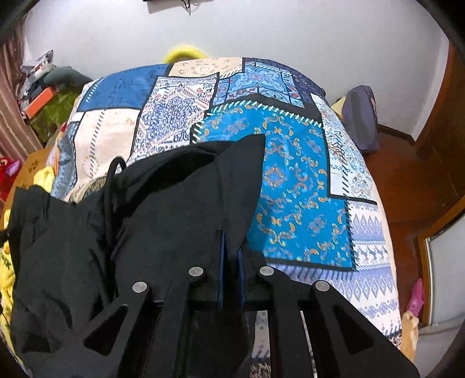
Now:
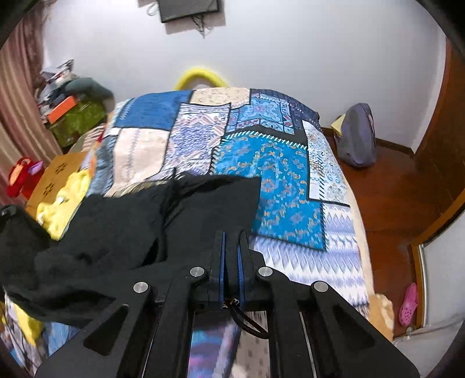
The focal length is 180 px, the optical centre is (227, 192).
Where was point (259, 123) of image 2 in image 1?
[258, 91]
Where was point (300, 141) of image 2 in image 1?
[312, 117]
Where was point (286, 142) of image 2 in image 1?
[296, 116]
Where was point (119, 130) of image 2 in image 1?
[82, 114]
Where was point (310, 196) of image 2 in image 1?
[332, 192]
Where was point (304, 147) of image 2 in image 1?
[319, 125]
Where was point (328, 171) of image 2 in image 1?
[351, 157]
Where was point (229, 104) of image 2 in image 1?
[216, 74]
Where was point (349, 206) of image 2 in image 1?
[376, 204]
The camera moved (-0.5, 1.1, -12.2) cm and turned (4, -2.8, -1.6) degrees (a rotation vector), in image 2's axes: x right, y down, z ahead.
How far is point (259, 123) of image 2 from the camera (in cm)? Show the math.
Same point in image 1: (258, 91)
Lens distortion: too large to triangulate
Depth ≈ 41.6 cm
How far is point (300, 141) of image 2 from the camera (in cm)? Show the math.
Same point in image 1: (312, 117)
Lens distortion: too large to triangulate
Depth ≈ 40.7 cm
